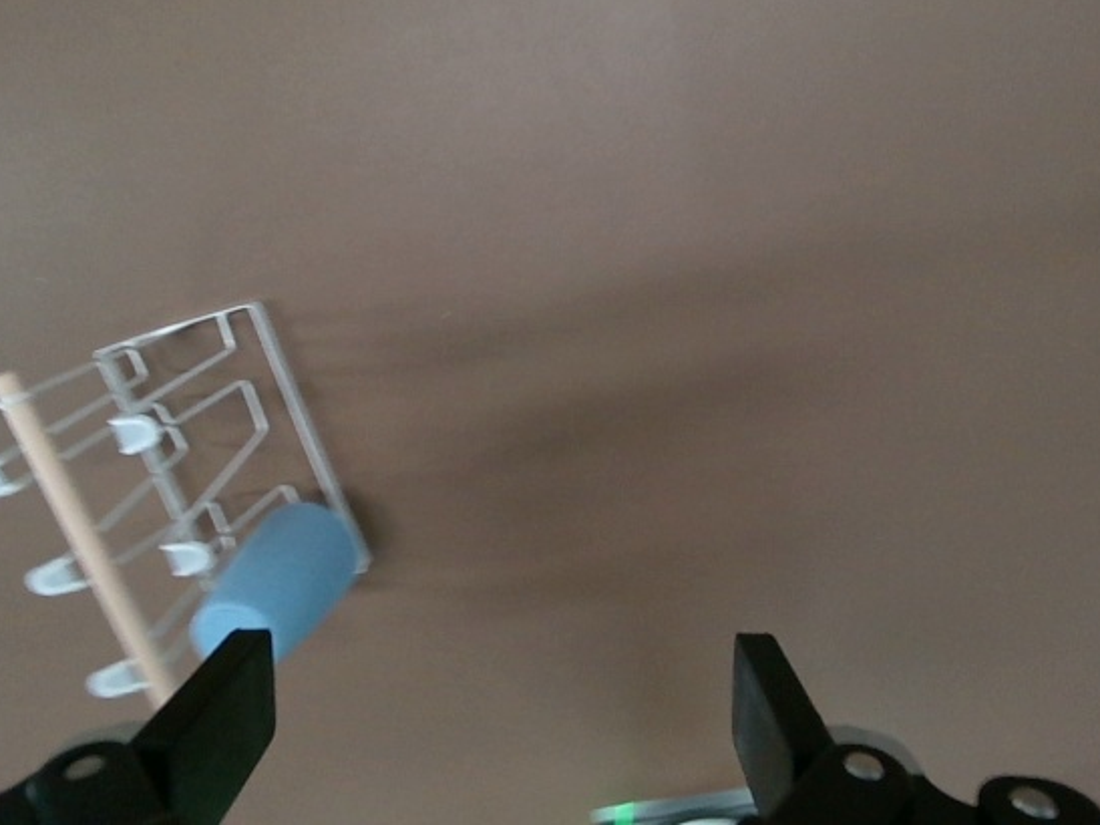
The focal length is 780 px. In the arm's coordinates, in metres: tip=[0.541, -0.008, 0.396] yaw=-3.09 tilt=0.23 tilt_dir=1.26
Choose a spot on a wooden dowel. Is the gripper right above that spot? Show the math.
Wooden dowel: pixel (69, 516)
Spot straight below the gripper: (588, 266)
Offset right in the picture ≈ -0.286 m
Offset up in the picture ≈ -0.104 m
Picture right, in the arm's axes = (cos(yaw), sin(yaw)) = (cos(-3.09), sin(-3.09)) = (-0.999, -0.052)
Picture up, in the arm's axes = (-sin(yaw), cos(yaw)) = (0.052, -0.999)
Move = offset right × picture right + offset up × picture up = -0.286 × (-0.999, -0.052) + (-0.104) × (0.052, -0.999) = (0.280, 0.119) m
New position = tip + move = (0.541, -0.008) + (0.280, 0.119) = (0.821, 0.111) m
Length of the move = √(0.280² + 0.119²) = 0.304 m
Lined up (within 0.02 m)? 0.304 ≥ 0.02, so no
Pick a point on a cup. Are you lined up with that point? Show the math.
Cup: pixel (276, 588)
Spot straight below the gripper: (588, 266)
Offset right in the picture ≈ -0.197 m
Offset up in the picture ≈ -0.182 m
Picture right, in the arm's axes = (cos(yaw), sin(yaw)) = (cos(-3.09), sin(-3.09)) = (-0.999, -0.052)
Picture up, in the arm's axes = (-sin(yaw), cos(yaw)) = (0.052, -0.999)
Move = offset right × picture right + offset up × picture up = -0.197 × (-0.999, -0.052) + (-0.182) × (0.052, -0.999) = (0.187, 0.192) m
New position = tip + move = (0.541, -0.008) + (0.187, 0.192) = (0.728, 0.184) m
Length of the move = √(0.187² + 0.192²) = 0.268 m
Lined up (within 0.02 m)? 0.268 ≥ 0.02, so no
